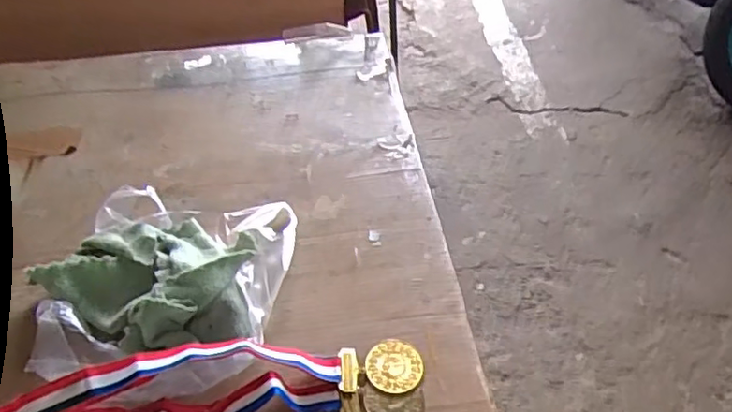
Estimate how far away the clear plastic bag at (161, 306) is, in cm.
58.1
